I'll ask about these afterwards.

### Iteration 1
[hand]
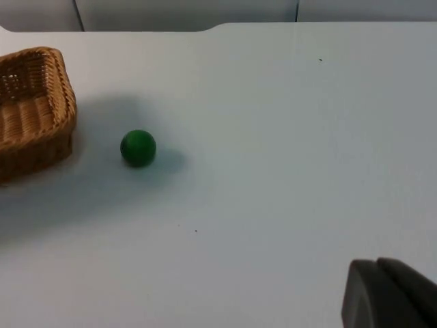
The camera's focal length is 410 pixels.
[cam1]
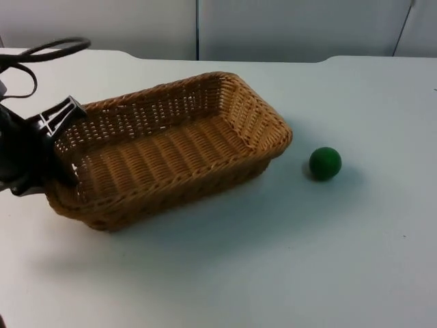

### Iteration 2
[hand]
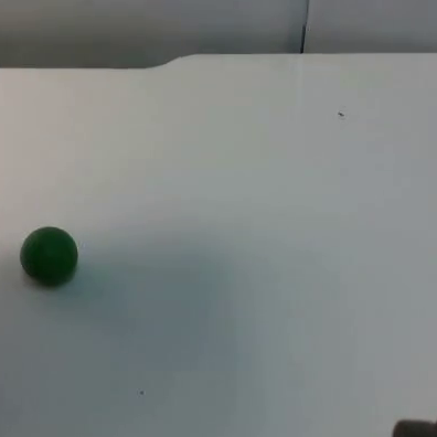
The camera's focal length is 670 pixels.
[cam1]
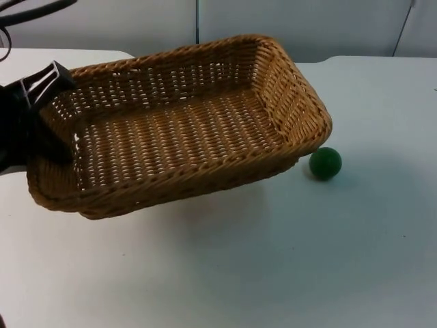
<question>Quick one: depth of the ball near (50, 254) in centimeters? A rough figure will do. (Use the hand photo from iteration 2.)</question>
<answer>I'd estimate 51 cm.</answer>
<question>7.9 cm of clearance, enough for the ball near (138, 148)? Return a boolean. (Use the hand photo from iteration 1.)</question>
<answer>True</answer>
